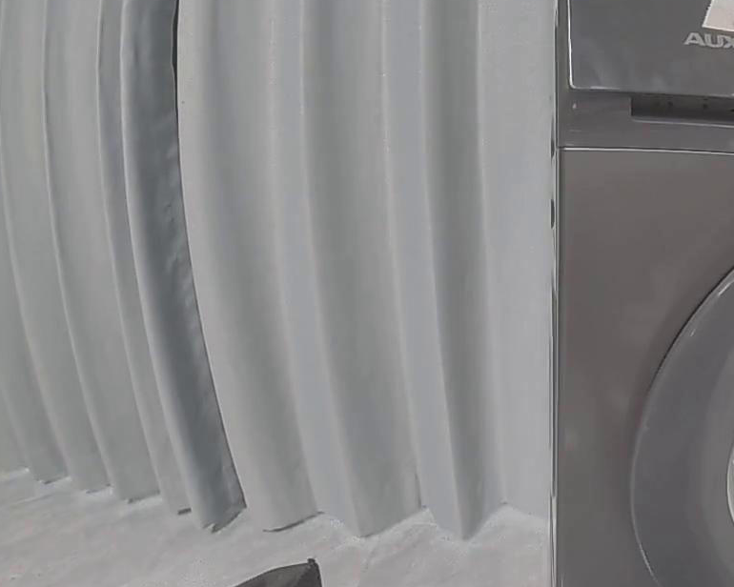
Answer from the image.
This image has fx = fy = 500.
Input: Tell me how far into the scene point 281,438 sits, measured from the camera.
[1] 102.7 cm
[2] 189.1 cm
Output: [1]
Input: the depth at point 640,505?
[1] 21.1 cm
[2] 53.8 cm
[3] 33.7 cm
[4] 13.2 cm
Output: [3]
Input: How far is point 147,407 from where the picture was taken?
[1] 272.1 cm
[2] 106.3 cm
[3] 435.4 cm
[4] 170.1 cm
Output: [2]
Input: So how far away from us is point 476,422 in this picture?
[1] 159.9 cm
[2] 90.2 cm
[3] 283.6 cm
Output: [2]
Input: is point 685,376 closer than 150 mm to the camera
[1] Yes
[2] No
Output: [2]
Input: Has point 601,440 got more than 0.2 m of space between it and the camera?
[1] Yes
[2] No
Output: [1]
